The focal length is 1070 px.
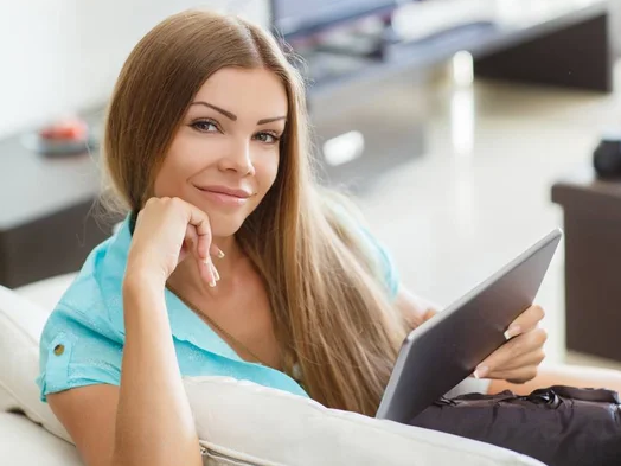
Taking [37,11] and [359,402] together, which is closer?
[359,402]

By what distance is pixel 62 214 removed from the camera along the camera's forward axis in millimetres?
2747

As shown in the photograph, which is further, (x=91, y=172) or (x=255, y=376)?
(x=91, y=172)

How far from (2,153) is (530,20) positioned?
2.39m

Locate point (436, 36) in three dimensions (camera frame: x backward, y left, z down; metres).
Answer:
(-4.24, -0.50, -0.78)

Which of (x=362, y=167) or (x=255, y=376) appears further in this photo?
(x=362, y=167)

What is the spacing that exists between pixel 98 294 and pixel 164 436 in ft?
0.99

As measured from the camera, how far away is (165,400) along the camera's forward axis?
1.10 meters

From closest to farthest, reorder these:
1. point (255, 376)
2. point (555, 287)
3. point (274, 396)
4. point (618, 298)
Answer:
point (274, 396)
point (255, 376)
point (618, 298)
point (555, 287)

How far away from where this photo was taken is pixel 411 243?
11.5 feet

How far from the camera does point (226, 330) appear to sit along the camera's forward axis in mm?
1466

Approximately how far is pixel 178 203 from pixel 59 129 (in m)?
1.93

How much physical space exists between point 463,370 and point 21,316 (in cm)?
60

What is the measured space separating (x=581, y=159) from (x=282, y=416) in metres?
3.27

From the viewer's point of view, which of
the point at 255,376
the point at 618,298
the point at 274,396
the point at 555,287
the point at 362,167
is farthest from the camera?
the point at 362,167

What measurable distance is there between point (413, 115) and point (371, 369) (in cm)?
309

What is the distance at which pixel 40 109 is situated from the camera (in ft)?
11.3

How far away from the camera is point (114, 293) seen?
133cm

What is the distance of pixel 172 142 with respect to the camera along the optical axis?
1330 millimetres

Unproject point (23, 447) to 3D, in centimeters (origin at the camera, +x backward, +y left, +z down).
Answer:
(-123, 33, 25)

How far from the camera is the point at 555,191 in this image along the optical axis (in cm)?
261

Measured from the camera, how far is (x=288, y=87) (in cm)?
139

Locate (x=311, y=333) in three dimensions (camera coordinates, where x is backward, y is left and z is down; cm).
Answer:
(-147, 0, 14)
